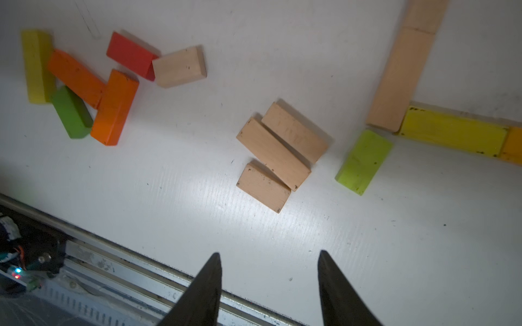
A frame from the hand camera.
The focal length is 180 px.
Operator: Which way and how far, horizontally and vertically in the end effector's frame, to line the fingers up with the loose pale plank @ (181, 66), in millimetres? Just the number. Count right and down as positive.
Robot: (-102, -84)
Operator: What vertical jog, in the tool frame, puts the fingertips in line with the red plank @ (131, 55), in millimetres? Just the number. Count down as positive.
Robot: -96
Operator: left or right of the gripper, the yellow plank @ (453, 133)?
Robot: right
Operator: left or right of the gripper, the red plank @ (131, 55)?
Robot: left
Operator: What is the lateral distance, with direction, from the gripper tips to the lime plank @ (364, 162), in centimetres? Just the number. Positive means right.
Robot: +10.4
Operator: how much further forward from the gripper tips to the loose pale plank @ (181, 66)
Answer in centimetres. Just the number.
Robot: 18.1
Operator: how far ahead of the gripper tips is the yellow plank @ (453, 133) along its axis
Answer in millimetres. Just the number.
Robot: 111
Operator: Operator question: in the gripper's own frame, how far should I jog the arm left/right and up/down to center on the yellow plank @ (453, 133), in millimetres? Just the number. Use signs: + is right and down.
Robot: (+186, -30)
